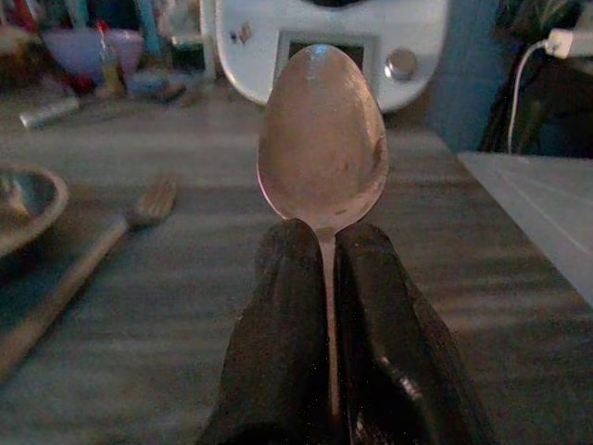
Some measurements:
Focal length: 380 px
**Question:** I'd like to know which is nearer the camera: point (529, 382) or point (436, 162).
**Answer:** Point (529, 382).

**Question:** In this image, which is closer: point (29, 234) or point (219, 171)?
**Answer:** Point (29, 234).

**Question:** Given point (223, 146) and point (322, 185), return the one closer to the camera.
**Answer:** Point (322, 185).

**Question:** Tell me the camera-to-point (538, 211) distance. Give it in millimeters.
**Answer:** Approximately 309 mm.

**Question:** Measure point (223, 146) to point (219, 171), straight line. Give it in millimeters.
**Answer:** Approximately 70 mm.

